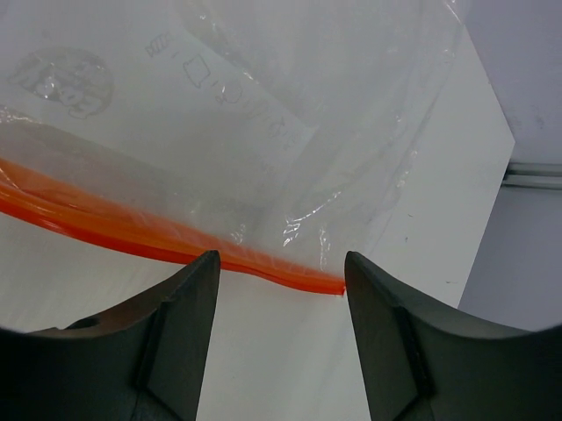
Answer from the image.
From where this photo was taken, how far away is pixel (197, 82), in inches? around 6.7 inches
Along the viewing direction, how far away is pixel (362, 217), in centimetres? around 26.8 centimetres
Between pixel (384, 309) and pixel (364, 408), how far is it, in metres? around 0.273 metres
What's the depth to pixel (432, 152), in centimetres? around 32.1 centimetres
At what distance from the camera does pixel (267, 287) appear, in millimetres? around 218 millimetres
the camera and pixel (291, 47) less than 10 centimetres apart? no
